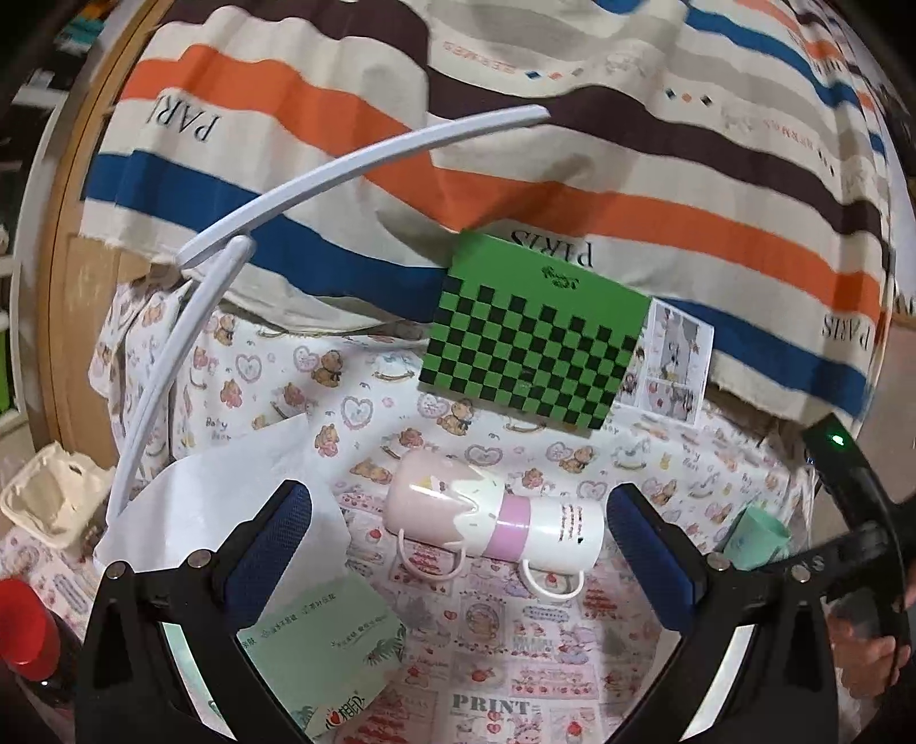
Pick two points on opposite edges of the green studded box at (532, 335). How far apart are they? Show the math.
Real size ≈ 12.9 cm
Edges: (508, 406), (558, 259)
Size in pixels = sqrt((558 - 508)^2 + (406 - 259)^2) = 155 px
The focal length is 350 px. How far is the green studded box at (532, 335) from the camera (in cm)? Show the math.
Depth = focal length * real size / size in pixels = 350 * 12.9 / 155 = 29.1 cm
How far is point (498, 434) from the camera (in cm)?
32.3
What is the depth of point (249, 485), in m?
0.124
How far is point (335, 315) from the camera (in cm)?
34.0
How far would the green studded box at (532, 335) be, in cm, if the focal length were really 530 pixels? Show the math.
Depth = focal length * real size / size in pixels = 530 * 12.9 / 155 = 44.1 cm
